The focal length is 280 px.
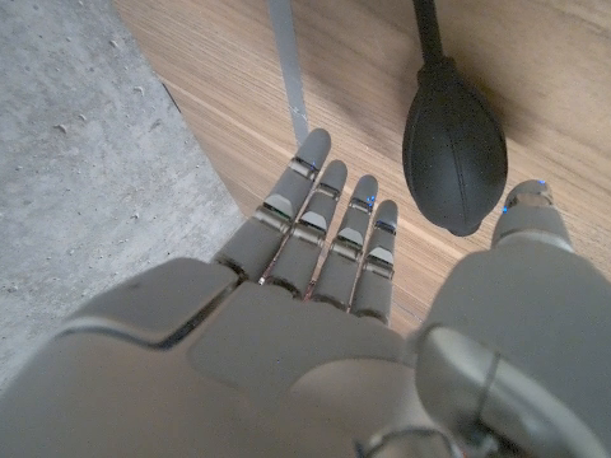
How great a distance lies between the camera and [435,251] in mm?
270

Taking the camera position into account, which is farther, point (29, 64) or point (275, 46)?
point (29, 64)

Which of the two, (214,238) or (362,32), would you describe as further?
(214,238)

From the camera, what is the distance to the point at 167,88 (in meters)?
0.38

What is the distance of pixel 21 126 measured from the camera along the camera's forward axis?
302 mm

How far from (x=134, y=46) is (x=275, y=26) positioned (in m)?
0.23

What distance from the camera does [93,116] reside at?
0.34 metres

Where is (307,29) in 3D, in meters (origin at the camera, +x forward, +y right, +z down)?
(0.177, 0.003, -0.112)

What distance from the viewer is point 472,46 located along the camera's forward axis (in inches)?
4.79

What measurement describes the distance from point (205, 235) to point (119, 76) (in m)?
0.31

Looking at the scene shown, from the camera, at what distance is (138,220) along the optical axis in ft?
1.49

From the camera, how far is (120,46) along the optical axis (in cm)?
33.1

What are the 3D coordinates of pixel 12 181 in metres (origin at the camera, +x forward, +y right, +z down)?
(0.317, -0.276, -0.041)

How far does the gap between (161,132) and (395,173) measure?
0.33 meters

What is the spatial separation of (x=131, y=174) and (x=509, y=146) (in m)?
0.43

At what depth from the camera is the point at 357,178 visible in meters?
0.26

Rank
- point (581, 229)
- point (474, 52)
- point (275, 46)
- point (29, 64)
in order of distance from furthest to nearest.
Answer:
1. point (29, 64)
2. point (275, 46)
3. point (581, 229)
4. point (474, 52)
